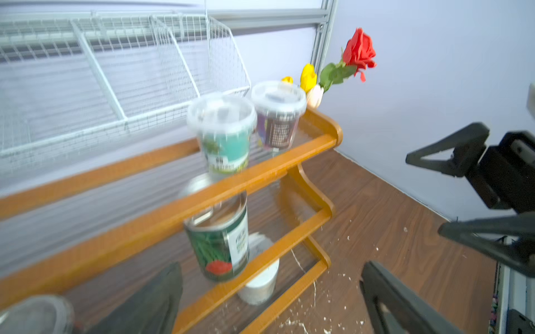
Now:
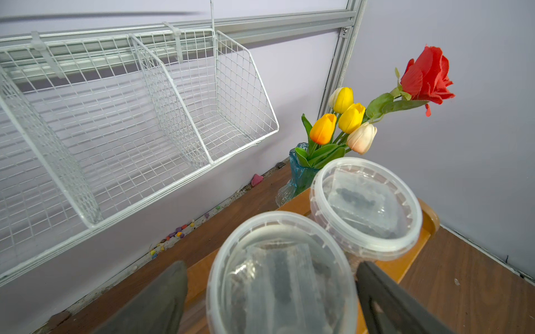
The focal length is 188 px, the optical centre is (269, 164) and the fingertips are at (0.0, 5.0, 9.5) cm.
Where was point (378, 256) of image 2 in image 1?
[276, 114]
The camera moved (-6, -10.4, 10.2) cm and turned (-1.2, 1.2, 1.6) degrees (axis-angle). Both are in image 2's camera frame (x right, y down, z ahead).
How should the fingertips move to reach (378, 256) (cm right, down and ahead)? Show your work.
Match in image 1: (276, 114)
Lens distortion: small
Corrected for the turn = (276, 114) rotated by (1.2, -1.2, -1.6) degrees = (271, 110)
Parallax in y = 110 - 256 = -146 px
Pixels from centre = 110 - 164 = -54 px
Depth = (focal length * move down - pixels from centre * move ahead) / parallax = (188 * (-10.4) - (-54) * 10.2) / (-146) = (-1955.2 - (-550.8)) / (-146) = -1404.4 / (-146) = 9.6 cm
Right of the camera: about 5.6 cm
Down from the camera: about 4.4 cm
Offset = (right, down, depth) - fingertips = (5.6, 4.4, 9.6) - (0.0, 5.0, 9.5) = (5.6, -0.6, 0.1) cm
Between the fingers? no
